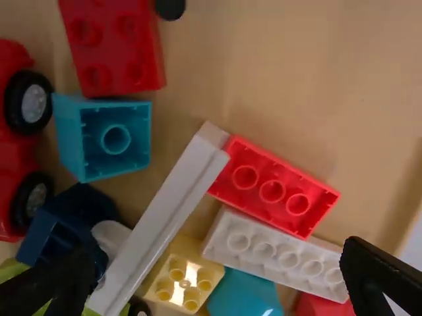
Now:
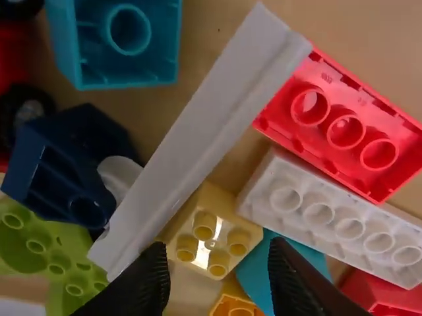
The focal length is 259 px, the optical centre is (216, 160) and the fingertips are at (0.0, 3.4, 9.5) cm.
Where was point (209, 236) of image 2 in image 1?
[182, 277]
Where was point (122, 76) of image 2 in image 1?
[111, 168]
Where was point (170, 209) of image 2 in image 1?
[151, 260]
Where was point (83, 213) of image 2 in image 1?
[85, 271]
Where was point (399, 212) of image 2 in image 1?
[323, 243]
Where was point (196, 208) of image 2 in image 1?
[169, 255]
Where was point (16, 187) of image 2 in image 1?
[29, 255]
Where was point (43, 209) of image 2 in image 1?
[48, 270]
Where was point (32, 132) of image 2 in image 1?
[48, 215]
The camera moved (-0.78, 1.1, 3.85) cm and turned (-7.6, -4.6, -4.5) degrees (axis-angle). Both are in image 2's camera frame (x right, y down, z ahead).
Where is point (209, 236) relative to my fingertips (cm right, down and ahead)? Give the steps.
Same point in image 1: (182, 277)
Lens distortion: small
Corrected for the turn = (182, 277) rotated by (7.6, 4.6, 4.5) degrees = (197, 235)
Disparity in x = 197 - 209 = -12 px
Pixels from centre = 197 - 216 = -19 px
Depth = (focal length · move right - pixels from centre · move ahead) / disparity = (259 · (-0.78) - (-19) · 3.85) / (-12) = (-202.02 - (-73.15)) / (-12) = -128.87 / (-12) = 10.7 cm
Right of the camera = (x - centre x) · depth / focal length = (209 - 216) · 10.7 / 259 = -0.3 cm
Down from the camera = (y - centre y) · depth / focal length = (236 - 160) · 10.7 / 259 = 3.1 cm
Offset = (right, down, depth) - fingertips = (-0.3, 3.1, 10.7) - (0.0, 3.4, 9.5) = (-0.3, -0.3, 1.2) cm
Is that point where the fingertips would close? maybe
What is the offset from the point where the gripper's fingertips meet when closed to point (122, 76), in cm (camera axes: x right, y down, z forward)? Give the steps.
Same point in image 1: (111, 168)
Lens distortion: small
Corrected for the turn = (111, 168) rotated by (7.6, 4.6, 4.5) degrees = (135, 127)
Disparity in y = 127 - 76 = 51 px
Pixels from centre = 127 - 160 = -33 px
Depth = (focal length · move down - pixels from centre · move ahead) / disparity = (259 · 1.1 - (-33) · 3.85) / 51 = (284.9 - (-127.05)) / 51 = 411.95 / 51 = 8.1 cm
Right of the camera = (x - centre x) · depth / focal length = (122 - 216) · 8.1 / 259 = -2.9 cm
Down from the camera = (y - centre y) · depth / focal length = (76 - 160) · 8.1 / 259 = -2.6 cm
Offset = (right, down, depth) - fingertips = (-2.9, -2.6, 8.1) - (0.0, 3.4, 9.5) = (-2.9, -6.0, -1.4) cm
Is that point where the fingertips would close? no
